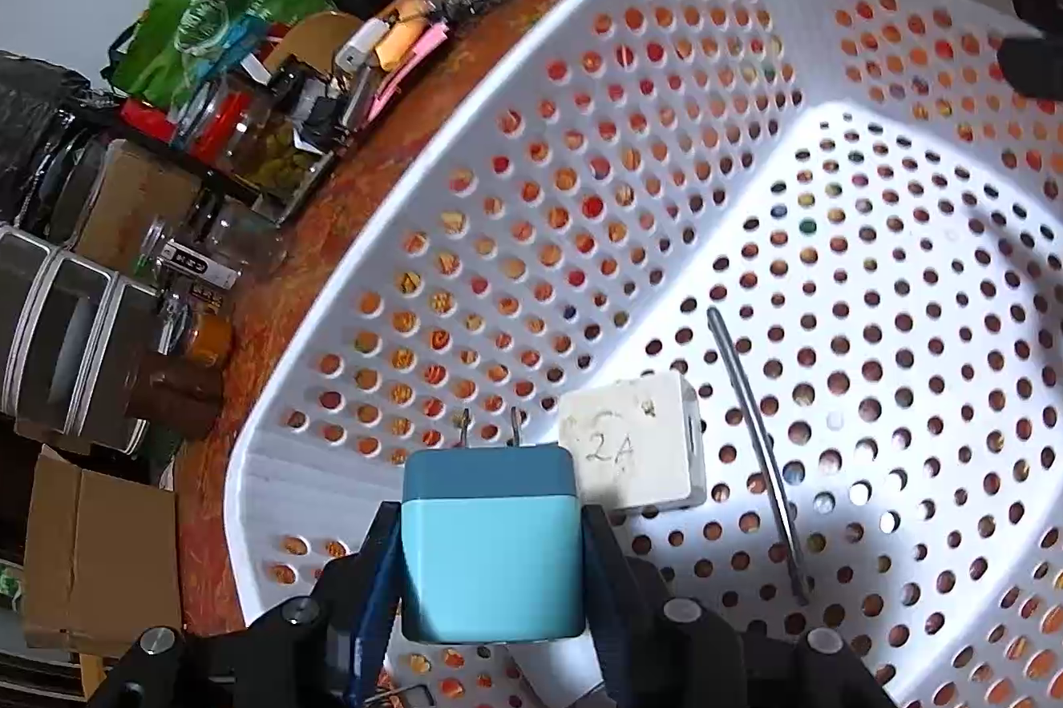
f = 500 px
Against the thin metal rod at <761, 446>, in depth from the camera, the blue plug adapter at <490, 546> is closer.
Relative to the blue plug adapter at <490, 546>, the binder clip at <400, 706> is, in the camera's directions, 27mm to the left, 61mm down and 22mm forward.
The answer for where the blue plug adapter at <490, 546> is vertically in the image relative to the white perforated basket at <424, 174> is down.
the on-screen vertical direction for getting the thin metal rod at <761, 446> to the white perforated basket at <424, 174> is up
